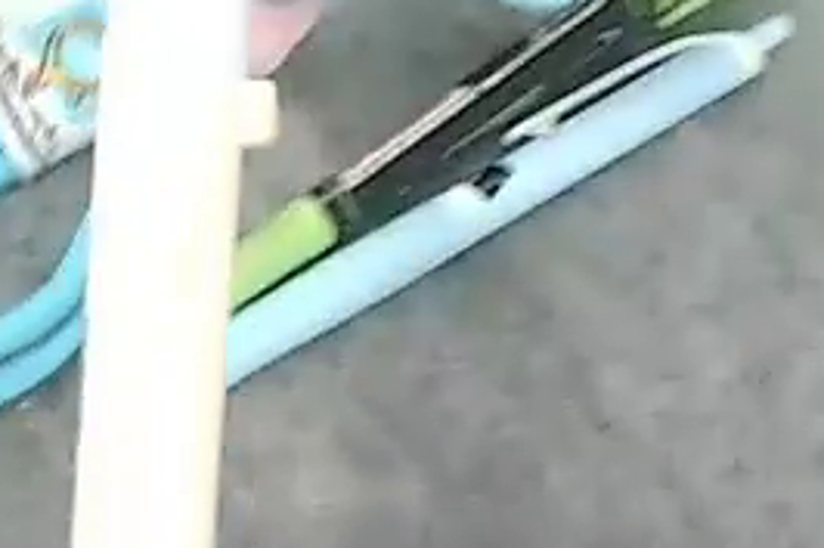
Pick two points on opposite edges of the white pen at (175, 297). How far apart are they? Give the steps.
Physical size ~ 1.2 cm
Endpoints: (89, 291), (228, 301)
Size in pixels = sqrt((228 - 89)**2 + (301 - 291)**2) = 139 px
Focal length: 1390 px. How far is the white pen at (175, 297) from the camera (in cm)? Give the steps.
Distance = focal length * physical size / size in pixels = 1390 * 1.2 / 139 = 12.0 cm
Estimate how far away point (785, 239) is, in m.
0.271
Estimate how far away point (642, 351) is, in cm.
26.4
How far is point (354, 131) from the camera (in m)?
0.249
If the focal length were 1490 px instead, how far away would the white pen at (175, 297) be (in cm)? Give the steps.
Distance = focal length * physical size / size in pixels = 1490 * 1.2 / 139 = 12.9 cm
